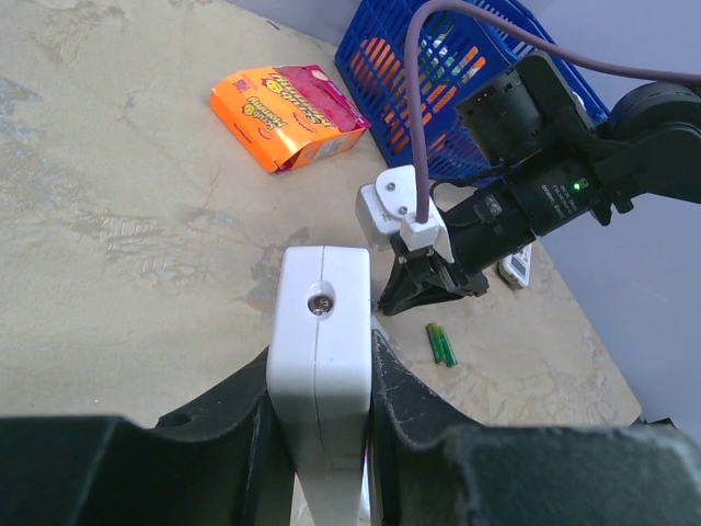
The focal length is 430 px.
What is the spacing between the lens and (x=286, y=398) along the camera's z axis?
81 mm

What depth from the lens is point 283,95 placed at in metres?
0.442

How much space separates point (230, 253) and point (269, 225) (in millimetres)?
57

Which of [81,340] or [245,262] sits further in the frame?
[245,262]

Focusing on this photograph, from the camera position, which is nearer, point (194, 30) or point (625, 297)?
point (194, 30)

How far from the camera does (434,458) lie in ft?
0.131

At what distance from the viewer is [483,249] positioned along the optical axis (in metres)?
0.326

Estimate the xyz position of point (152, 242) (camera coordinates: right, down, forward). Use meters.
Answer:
(-0.151, -0.017, 0.313)

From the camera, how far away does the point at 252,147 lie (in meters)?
0.424

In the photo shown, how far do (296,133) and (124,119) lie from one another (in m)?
0.152

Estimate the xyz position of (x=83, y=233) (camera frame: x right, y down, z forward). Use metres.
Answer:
(-0.185, -0.022, 0.285)

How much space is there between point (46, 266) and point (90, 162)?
0.314 feet

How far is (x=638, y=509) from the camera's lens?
0.029 m

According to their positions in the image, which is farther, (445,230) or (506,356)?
(506,356)

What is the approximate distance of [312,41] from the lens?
0.652 m

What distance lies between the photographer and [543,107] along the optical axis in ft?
0.928

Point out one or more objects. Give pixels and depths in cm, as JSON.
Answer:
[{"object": "slim white remote control", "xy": [517, 266], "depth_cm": 61.5}]

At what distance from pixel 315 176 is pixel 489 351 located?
0.932ft
